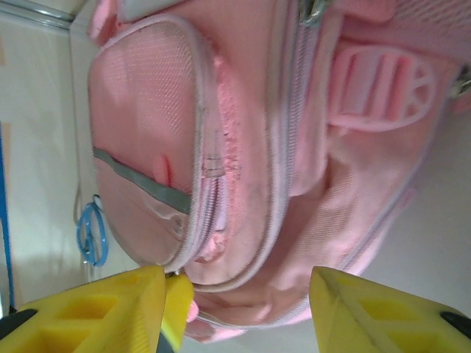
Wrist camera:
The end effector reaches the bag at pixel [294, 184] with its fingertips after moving 2.9 cm to the right, 0.2 cm up and 6.3 cm forward.
